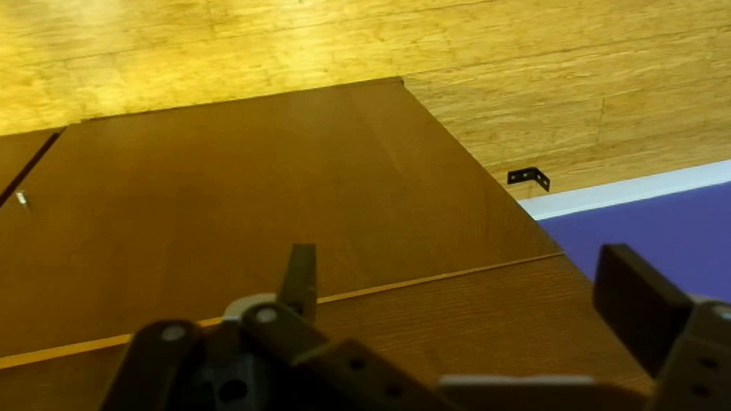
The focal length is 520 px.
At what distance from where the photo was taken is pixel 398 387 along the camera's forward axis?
0.087 meters

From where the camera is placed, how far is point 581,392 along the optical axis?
9.4 centimetres

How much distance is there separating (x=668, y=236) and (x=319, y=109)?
3.487ft

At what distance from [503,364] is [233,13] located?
3.036 feet

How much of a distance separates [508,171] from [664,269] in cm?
46.5

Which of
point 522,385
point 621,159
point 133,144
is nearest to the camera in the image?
point 522,385

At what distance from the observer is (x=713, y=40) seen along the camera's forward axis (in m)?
1.395

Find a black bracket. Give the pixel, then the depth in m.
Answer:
[527,175], 1.479 m

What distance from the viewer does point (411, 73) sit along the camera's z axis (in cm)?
124.9

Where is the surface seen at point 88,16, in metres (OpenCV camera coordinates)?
(-0.549, -0.375, 1.030)

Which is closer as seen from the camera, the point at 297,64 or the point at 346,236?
the point at 346,236

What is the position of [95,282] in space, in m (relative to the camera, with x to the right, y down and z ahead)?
(-0.306, 0.087, 0.588)

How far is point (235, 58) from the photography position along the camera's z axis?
1.133m

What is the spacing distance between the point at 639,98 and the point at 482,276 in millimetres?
1148

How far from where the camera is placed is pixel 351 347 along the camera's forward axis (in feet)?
0.321

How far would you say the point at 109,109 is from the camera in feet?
3.683

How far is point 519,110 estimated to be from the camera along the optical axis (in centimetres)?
137.5
